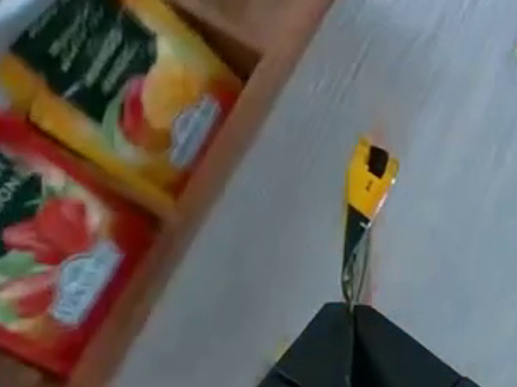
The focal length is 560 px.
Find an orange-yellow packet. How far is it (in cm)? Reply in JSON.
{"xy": [111, 74], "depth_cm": 19.9}
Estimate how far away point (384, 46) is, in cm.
28.3
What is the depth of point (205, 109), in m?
0.222
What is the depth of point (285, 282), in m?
0.259
